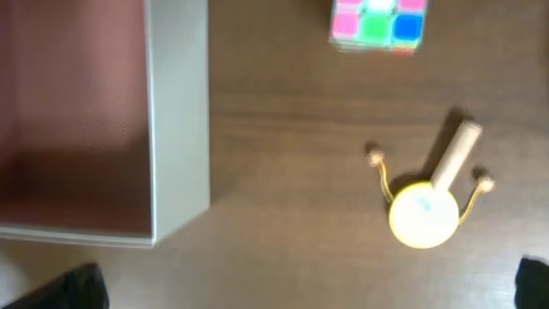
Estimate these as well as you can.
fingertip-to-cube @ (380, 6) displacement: Right 4.9 centimeters, then up 3.9 centimeters, then forward 19.4 centimeters.
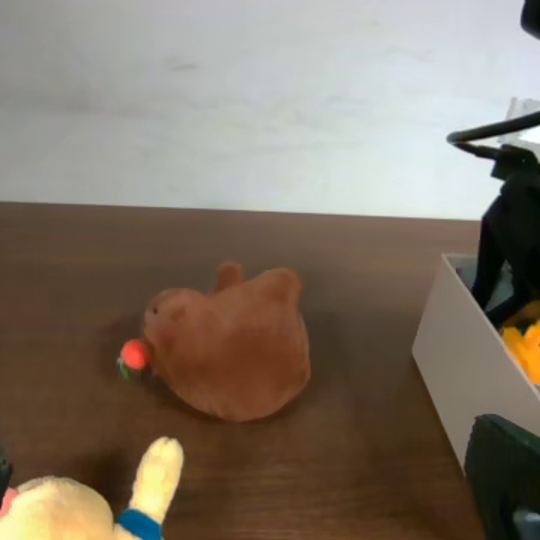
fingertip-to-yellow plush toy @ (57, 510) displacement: Left 7.4 centimeters, then down 10.3 centimeters, then forward 6.4 centimeters.
